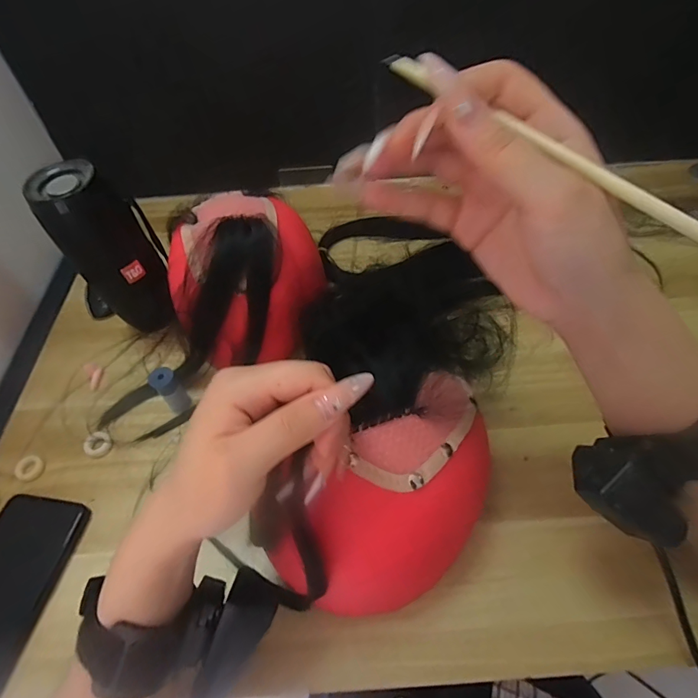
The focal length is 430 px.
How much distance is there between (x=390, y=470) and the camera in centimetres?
25.8

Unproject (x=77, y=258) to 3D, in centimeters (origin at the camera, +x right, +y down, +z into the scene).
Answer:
(-25.4, -8.4, 39.9)

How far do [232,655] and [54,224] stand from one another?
36.4 cm

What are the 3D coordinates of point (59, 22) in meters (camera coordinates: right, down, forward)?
(-0.340, -0.383, 0.501)

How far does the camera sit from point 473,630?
1.013 feet

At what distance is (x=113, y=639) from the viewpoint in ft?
0.668

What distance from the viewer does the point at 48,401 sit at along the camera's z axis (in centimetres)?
43.7

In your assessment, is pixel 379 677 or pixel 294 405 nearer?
pixel 294 405

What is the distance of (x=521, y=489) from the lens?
378mm

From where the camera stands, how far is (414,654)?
0.992 ft

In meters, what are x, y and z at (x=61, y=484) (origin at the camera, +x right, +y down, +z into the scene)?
(-0.257, 0.121, 0.382)

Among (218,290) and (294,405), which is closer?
(294,405)

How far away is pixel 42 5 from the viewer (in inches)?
19.28

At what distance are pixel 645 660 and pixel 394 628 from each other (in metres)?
0.166

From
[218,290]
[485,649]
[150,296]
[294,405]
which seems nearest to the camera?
[294,405]

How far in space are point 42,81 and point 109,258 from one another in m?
0.293

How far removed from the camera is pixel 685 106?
2.112 feet

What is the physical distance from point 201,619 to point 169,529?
0.246 feet

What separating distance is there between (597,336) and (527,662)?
0.240m

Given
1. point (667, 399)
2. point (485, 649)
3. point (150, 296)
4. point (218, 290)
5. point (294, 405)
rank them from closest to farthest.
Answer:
point (294, 405) → point (667, 399) → point (485, 649) → point (218, 290) → point (150, 296)

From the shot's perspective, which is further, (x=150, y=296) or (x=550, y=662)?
(x=150, y=296)

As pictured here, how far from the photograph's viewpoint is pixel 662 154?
735mm

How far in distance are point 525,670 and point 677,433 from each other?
0.645 feet
